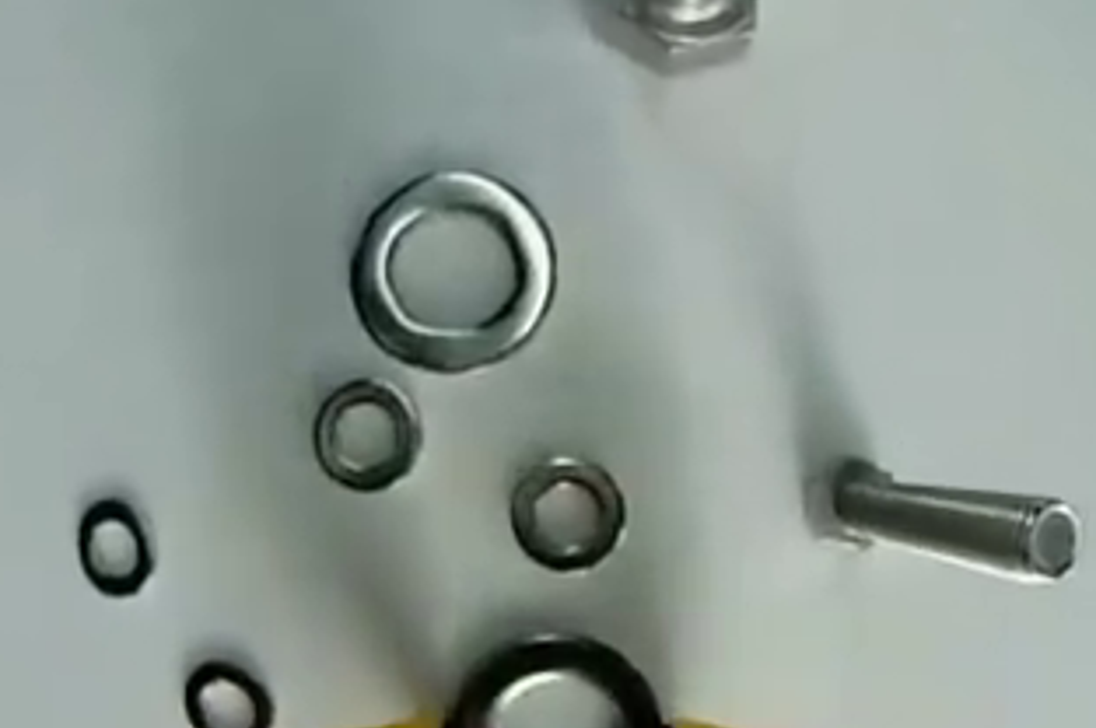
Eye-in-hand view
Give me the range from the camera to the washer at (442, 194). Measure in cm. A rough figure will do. Around 13 cm.
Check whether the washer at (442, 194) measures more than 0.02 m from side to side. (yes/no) yes
